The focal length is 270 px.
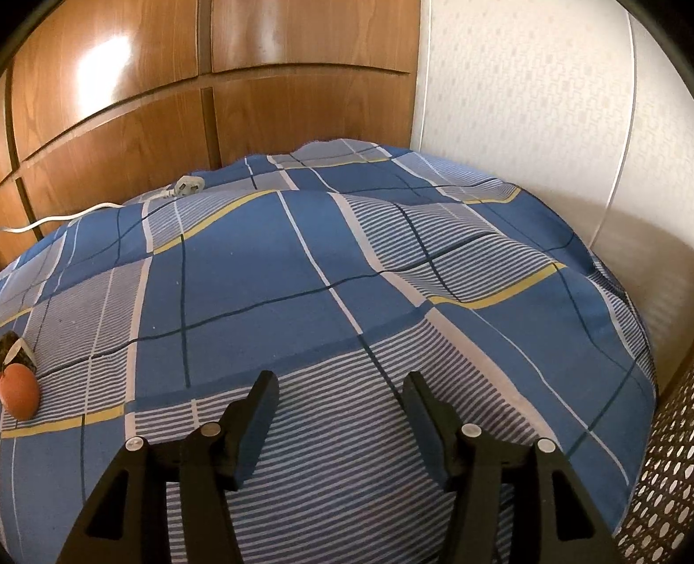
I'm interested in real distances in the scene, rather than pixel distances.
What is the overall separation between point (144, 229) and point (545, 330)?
33.9 centimetres

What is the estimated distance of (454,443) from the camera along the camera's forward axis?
66mm

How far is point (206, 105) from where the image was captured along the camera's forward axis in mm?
309

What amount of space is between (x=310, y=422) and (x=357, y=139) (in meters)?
0.49

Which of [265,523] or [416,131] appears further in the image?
[416,131]

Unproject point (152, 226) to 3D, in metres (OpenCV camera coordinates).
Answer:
(-0.182, -0.056, 0.205)

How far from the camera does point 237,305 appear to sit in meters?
0.15

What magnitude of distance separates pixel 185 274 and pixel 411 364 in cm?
16.4

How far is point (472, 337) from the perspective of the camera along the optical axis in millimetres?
117

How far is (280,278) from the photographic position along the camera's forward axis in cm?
17.4

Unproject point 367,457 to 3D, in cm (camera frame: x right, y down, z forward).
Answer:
(0.8, 6.8, 9.0)

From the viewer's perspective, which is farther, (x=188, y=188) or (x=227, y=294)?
(x=188, y=188)

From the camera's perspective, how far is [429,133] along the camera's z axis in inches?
18.23

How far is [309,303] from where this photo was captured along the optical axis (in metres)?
0.16

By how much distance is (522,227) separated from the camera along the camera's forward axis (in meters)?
0.26

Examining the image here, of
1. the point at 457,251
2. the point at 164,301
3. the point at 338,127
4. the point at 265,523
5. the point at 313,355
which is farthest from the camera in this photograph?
the point at 338,127

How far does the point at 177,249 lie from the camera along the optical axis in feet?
0.65

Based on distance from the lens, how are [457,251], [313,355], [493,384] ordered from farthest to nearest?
[457,251], [313,355], [493,384]

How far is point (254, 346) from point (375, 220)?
12.0 cm

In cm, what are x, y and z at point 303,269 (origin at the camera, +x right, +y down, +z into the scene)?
(-2.9, -0.9, 18.2)

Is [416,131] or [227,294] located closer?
[227,294]

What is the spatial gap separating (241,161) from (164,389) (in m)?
0.38

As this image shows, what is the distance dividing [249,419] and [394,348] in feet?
0.26
